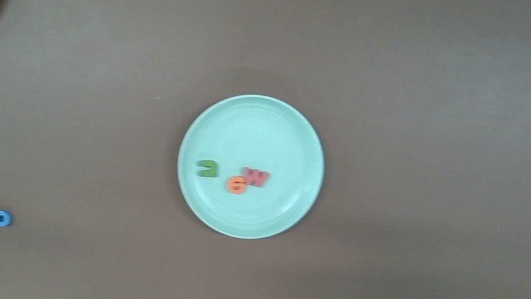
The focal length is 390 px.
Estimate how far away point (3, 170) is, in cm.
57.2
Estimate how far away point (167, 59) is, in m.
0.530
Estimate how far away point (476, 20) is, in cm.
50.5
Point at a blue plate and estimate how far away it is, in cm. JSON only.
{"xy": [254, 131], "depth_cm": 54.2}
